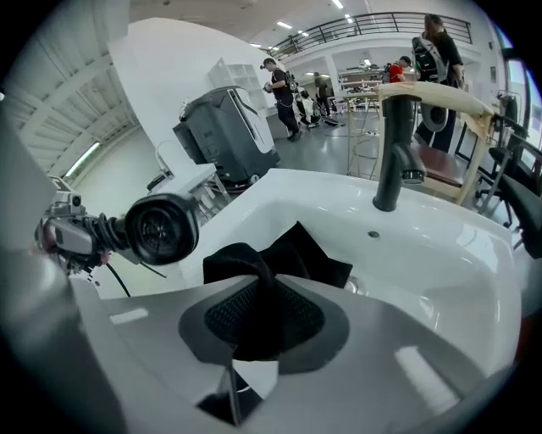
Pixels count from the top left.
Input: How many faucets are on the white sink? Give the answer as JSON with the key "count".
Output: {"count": 1}
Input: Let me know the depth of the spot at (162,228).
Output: The spot at (162,228) has a depth from the camera of 0.10m.
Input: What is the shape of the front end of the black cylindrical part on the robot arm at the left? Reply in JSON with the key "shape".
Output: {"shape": "round"}
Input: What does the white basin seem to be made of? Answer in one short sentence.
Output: It seems to be made of glossy ceramic.
